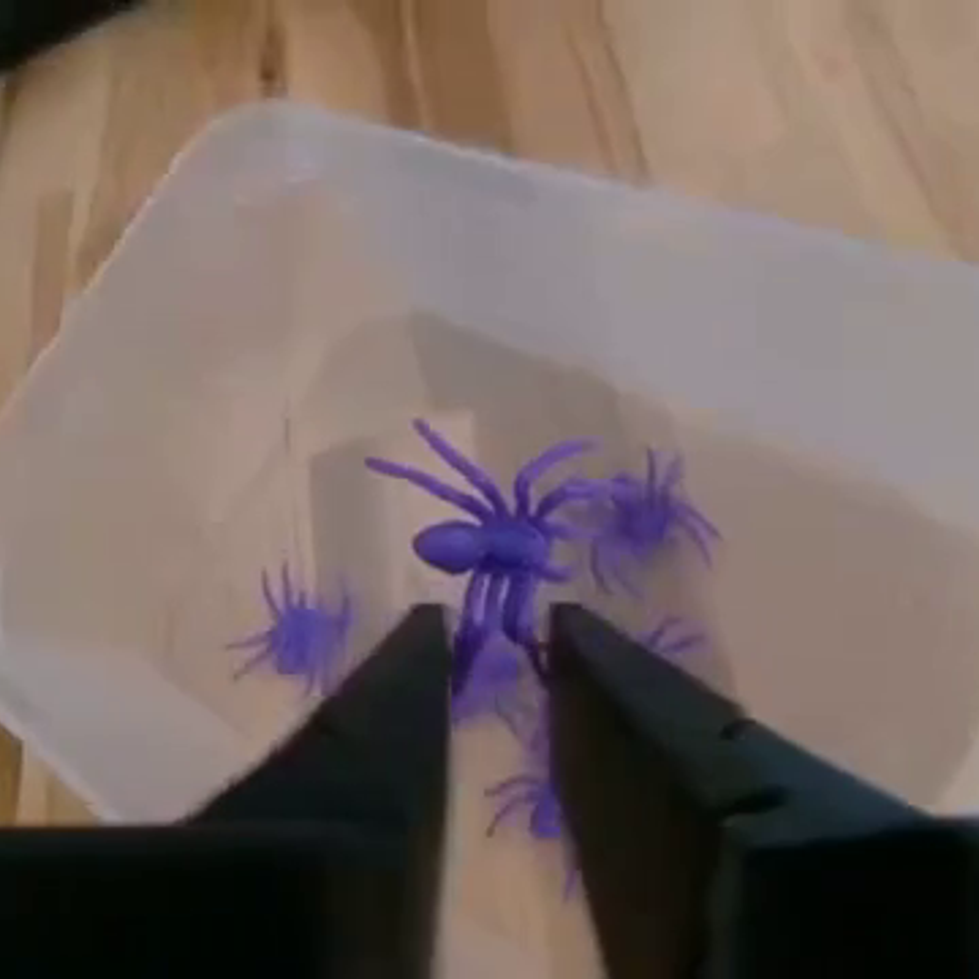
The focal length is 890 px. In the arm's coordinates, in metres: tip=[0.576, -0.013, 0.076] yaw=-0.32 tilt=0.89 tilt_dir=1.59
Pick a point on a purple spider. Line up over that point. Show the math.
Purple spider: at (303, 643)
Going straight down, the gripper lands at: (625, 742)
Gap right in the picture ≈ -0.072 m
Gap up in the picture ≈ 0.026 m
Picture right, in the arm's axes = (cos(yaw), sin(yaw)) = (cos(-0.32), sin(-0.32)) = (0.949, -0.315)
Picture up, in the arm's axes = (-sin(yaw), cos(yaw)) = (0.315, 0.949)
Move = gap right × picture right + gap up × picture up = -0.072 × (0.949, -0.315) + 0.026 × (0.315, 0.949) = (-0.060, 0.047) m
Goal = tip + move = (0.576, -0.013) + (-0.060, 0.047) = (0.516, 0.034) m
Distance to move = √((-0.060)² + 0.047²) = 0.076 m
Lined up already (within 0.02 m)? 0.076 ≥ 0.02, so no
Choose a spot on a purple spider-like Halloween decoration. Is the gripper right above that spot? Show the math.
Purple spider-like Halloween decoration: at (640, 512)
Going straight down, the gripper lands at: (625, 742)
Gap right in the picture ≈ 0.008 m
Gap up in the picture ≈ 0.046 m
Picture right, in the arm's axes = (cos(yaw), sin(yaw)) = (cos(-0.32), sin(-0.32)) = (0.949, -0.315)
Picture up, in the arm's axes = (-sin(yaw), cos(yaw)) = (0.315, 0.949)
Move = gap right × picture right + gap up × picture up = 0.008 × (0.949, -0.315) + 0.046 × (0.315, 0.949) = (0.022, 0.041) m
Goal = tip + move = (0.576, -0.013) + (0.022, 0.041) = (0.598, 0.028) m
Distance to move = √(0.022² + 0.041²) = 0.047 m
Lined up (within 0.02 m)? 0.047 ≥ 0.02, so no
